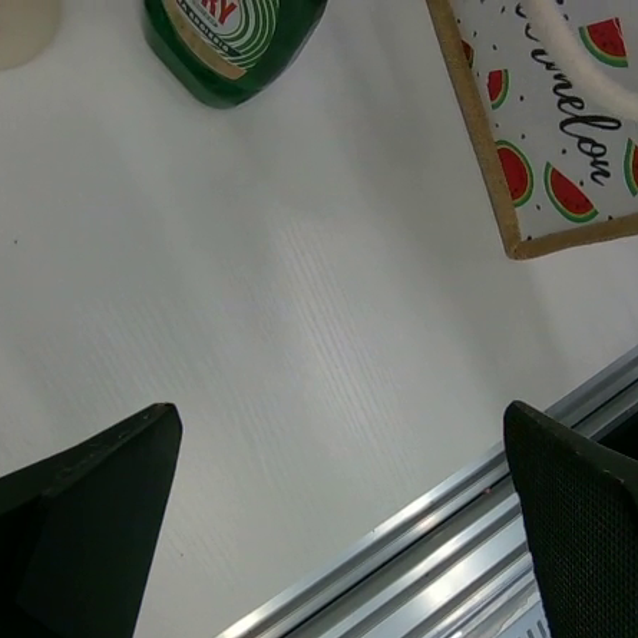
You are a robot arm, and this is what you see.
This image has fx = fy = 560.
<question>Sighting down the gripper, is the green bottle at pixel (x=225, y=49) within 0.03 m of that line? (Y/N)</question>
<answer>N.</answer>
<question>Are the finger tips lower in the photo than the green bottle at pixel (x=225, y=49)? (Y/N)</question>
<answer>Y.</answer>
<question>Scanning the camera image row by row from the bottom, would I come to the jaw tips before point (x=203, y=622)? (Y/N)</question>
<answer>N.</answer>
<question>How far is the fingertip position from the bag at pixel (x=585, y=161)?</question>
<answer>That's about 0.259 m.</answer>
